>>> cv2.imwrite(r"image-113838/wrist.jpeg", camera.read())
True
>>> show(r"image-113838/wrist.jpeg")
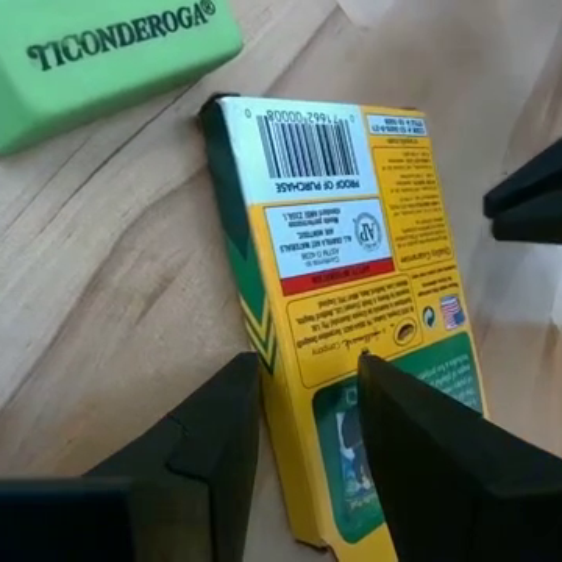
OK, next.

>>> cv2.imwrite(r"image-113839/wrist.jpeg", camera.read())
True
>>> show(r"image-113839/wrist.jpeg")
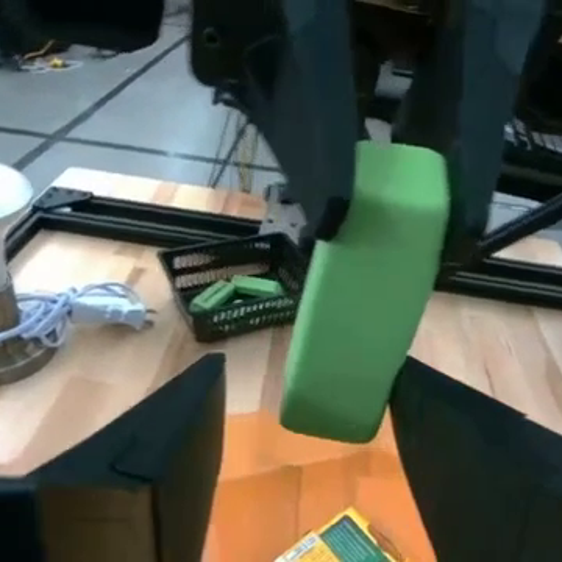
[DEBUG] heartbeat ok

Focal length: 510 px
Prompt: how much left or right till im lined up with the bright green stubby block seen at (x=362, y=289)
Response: Right 8 mm

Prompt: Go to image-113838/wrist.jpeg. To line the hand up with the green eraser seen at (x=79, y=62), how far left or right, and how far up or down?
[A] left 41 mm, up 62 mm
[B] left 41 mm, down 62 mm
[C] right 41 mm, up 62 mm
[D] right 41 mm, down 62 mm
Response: [A]

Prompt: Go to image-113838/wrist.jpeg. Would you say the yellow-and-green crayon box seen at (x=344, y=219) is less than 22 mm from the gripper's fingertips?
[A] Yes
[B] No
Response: [B]

